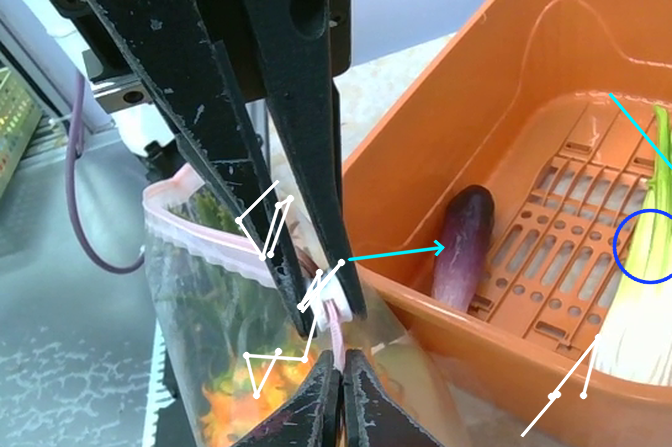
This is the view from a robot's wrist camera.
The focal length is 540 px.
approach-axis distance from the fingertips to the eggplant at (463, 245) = 9 inches
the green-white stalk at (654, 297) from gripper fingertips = 12 inches
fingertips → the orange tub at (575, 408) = 7 inches
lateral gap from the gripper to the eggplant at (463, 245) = 4 inches to the right
